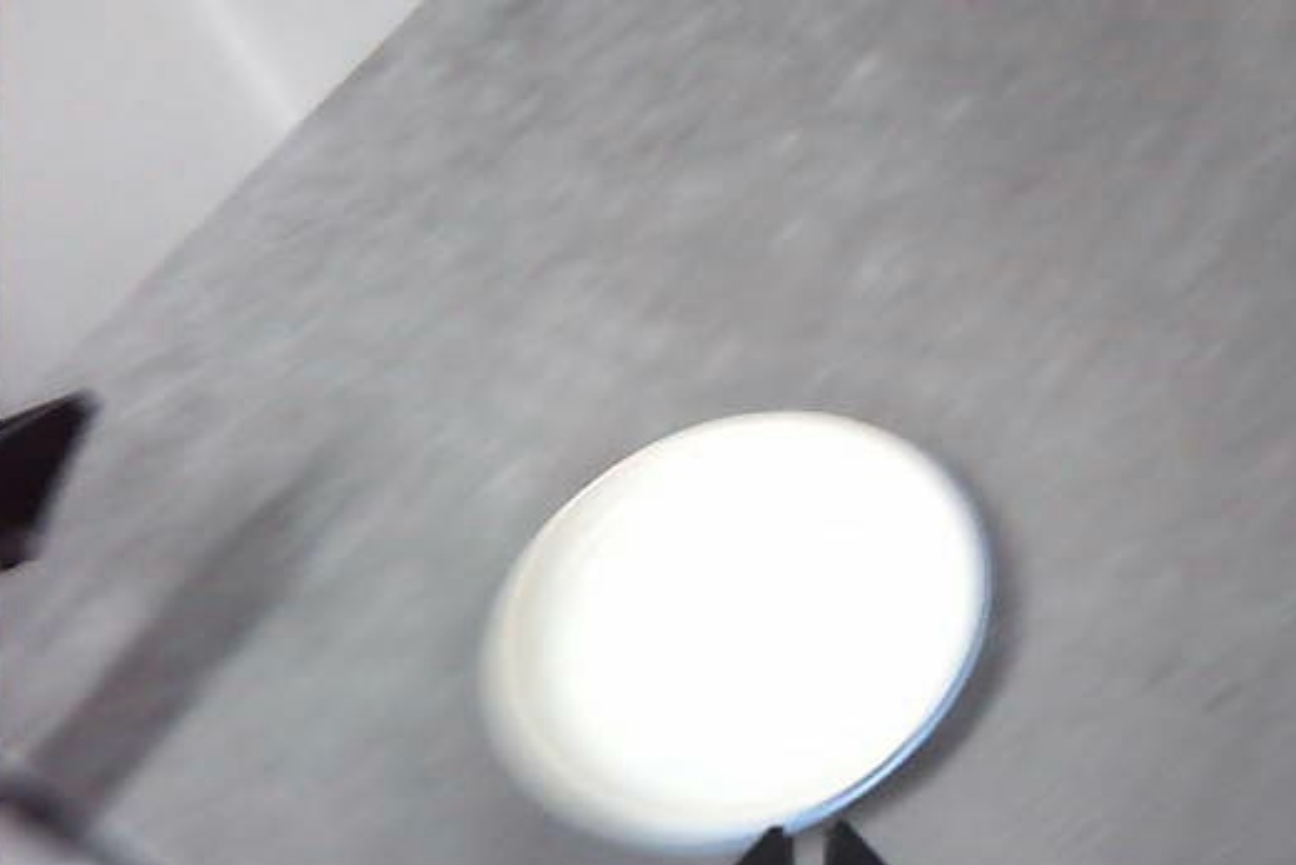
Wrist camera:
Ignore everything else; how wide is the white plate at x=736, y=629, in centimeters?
Around 22.4 cm
